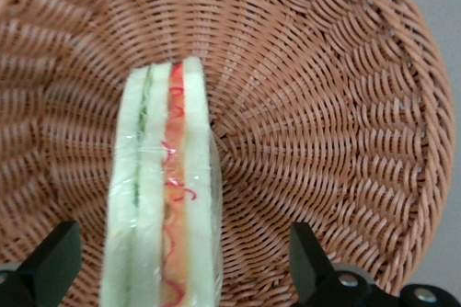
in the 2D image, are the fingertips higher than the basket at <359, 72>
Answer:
no
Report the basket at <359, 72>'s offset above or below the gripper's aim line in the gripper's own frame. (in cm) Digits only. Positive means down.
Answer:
-6.7
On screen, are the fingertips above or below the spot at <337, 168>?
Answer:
below
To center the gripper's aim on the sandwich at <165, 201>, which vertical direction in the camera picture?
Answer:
up
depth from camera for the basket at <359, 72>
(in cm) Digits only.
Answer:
23.0
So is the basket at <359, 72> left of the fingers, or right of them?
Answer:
right
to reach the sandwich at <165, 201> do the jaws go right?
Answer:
no
